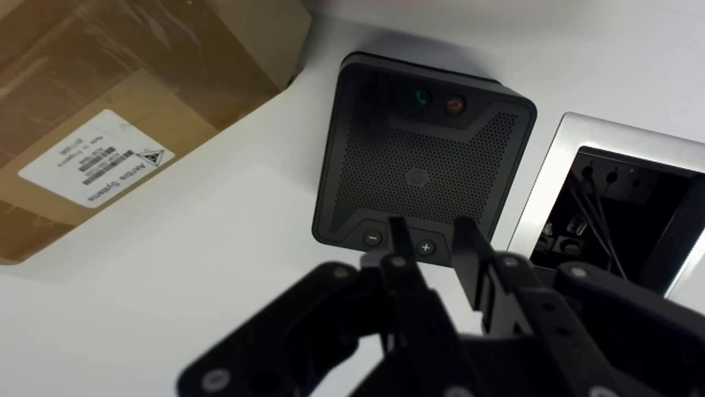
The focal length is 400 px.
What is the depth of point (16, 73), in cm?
19.8
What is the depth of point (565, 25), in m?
0.28
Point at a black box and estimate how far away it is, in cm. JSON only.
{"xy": [422, 160], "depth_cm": 24.4}
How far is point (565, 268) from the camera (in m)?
0.12
